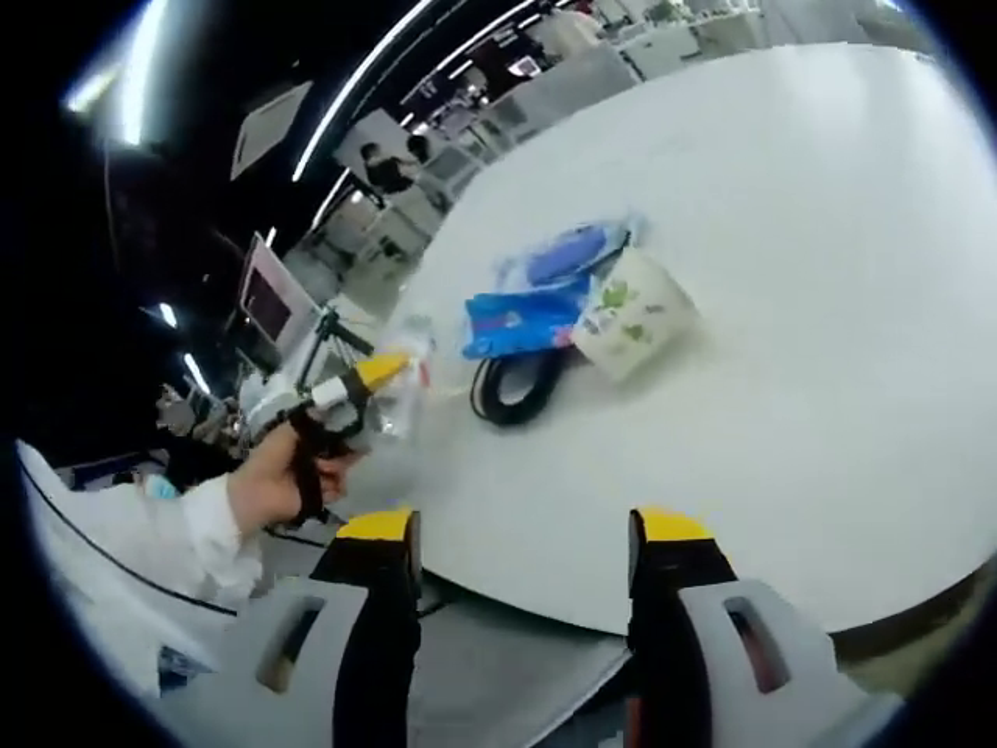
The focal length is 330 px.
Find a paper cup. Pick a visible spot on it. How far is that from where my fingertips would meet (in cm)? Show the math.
Where the fingertips would meet: at (544, 498), depth ≈ 12.8 cm
Paper cup: at (639, 310), depth ≈ 20.4 cm
Ahead = object depth - fingertip depth = 20.4 - 12.8 = 7.6 cm
Right of the fingertips ≈ 6.9 cm
Down from the fingertips ≈ -9.0 cm
Distance = √(ahead² + right² + down²) = √(7.6² + 6.9² + (-9.0)²) = 13.7 cm
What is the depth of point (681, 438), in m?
0.19
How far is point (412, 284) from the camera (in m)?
0.80
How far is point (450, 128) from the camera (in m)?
2.94
